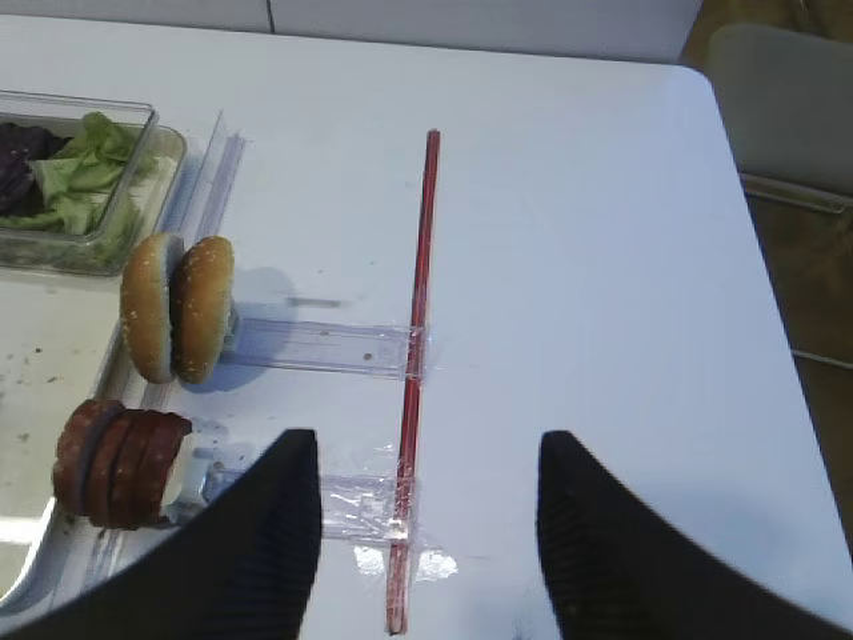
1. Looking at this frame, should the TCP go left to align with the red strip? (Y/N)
Y.
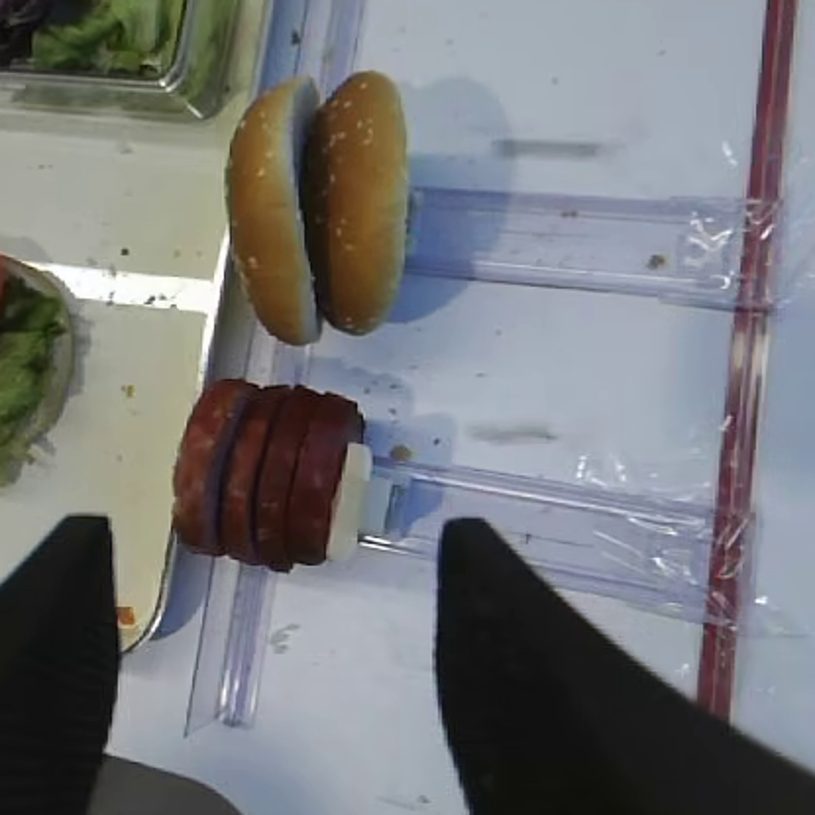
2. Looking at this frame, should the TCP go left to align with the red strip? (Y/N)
N.
